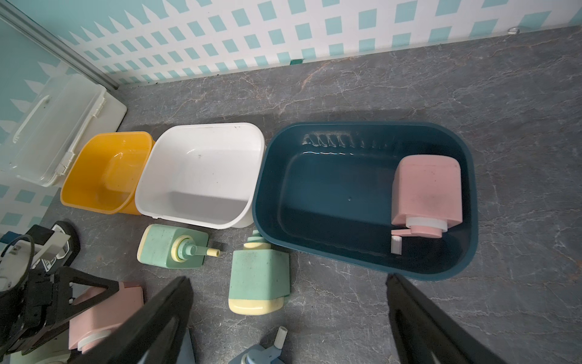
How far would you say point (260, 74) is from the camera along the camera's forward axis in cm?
47.2

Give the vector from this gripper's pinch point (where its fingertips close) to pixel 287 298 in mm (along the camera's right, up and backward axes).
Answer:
(1, -110, -193)

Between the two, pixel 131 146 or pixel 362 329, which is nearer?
pixel 362 329

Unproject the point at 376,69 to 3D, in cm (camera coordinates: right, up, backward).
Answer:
(16.4, 18.2, -37.2)

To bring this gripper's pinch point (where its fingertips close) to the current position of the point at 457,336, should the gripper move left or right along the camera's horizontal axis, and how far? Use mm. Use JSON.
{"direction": "right", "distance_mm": 52}

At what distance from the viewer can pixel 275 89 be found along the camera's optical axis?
0.438 m

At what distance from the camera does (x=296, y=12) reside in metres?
0.394

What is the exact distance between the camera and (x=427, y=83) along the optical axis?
1.083ft

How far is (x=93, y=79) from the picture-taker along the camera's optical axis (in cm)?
66.9

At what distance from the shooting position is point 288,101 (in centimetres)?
41.5

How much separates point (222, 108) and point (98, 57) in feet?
1.623

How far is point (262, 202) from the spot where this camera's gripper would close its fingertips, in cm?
20.3

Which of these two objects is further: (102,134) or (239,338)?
(102,134)

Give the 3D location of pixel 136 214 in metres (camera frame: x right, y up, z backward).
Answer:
(-0.319, -0.076, -0.432)

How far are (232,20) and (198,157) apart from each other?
0.282 m

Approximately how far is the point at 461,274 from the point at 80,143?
0.797 meters

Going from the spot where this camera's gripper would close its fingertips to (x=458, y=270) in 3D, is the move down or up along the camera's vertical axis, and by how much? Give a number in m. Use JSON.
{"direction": "down", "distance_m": 0.029}

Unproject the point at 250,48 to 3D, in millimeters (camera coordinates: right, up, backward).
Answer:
(-85, 284, -484)

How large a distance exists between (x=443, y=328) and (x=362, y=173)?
10.24 inches

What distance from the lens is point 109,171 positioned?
0.530 m

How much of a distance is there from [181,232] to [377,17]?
0.480 meters

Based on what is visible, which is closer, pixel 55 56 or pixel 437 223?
pixel 437 223

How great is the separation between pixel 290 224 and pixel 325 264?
0.074 m

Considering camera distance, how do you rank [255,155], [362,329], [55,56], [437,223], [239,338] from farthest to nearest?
1. [55,56]
2. [255,155]
3. [239,338]
4. [362,329]
5. [437,223]

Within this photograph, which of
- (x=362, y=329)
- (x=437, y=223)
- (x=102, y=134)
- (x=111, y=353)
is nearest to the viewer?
(x=111, y=353)

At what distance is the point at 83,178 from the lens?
49.5cm

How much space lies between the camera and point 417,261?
0.818 ft
